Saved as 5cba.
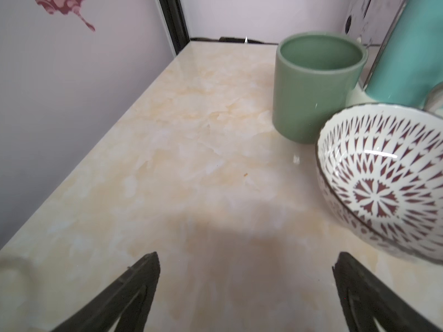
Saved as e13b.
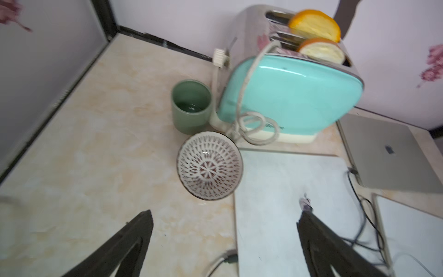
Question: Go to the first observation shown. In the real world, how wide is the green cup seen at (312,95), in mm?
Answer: About 70 millimetres.

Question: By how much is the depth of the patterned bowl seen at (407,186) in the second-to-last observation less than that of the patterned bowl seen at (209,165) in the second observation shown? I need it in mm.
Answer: 153 millimetres.

